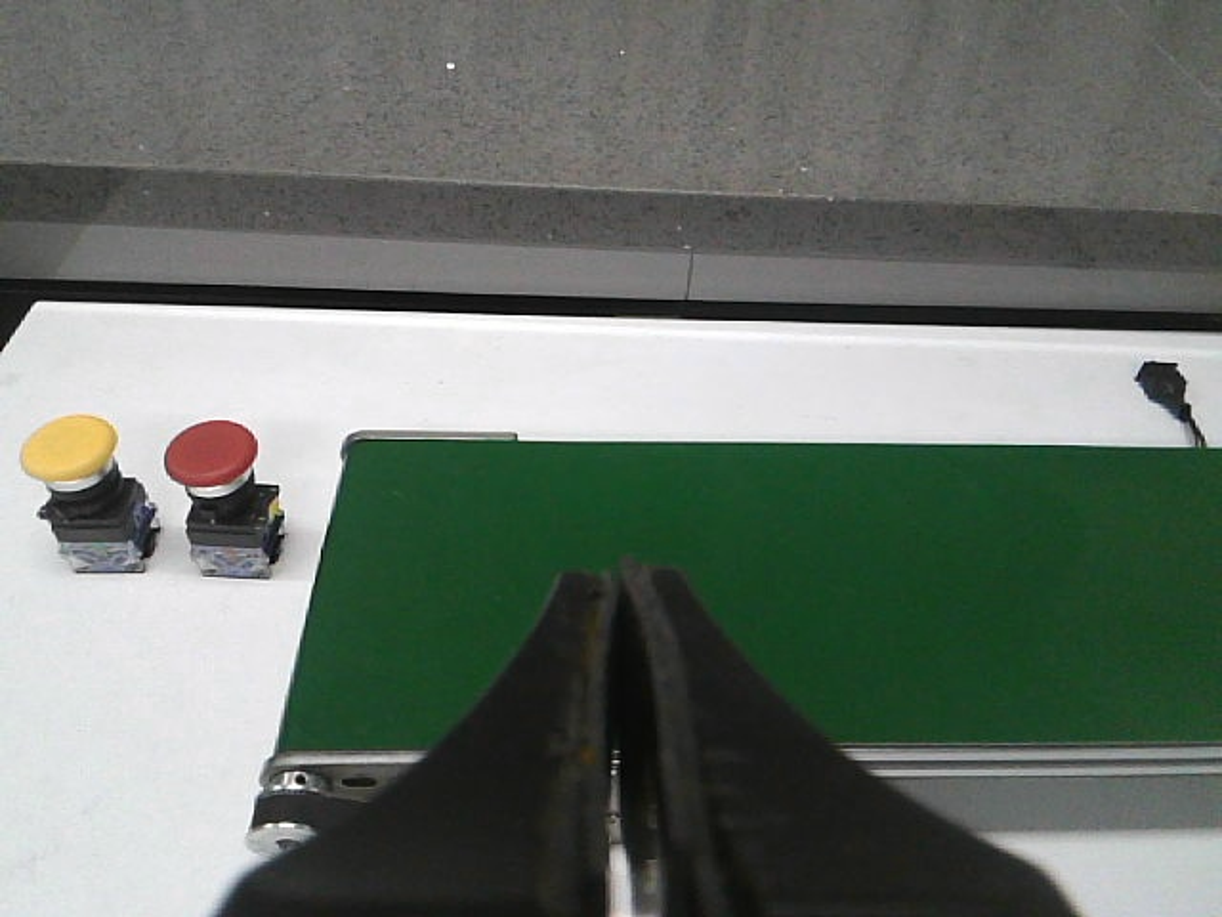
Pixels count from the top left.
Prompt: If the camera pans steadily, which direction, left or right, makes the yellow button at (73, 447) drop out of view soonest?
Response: right

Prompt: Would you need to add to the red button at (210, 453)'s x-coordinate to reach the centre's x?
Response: yes

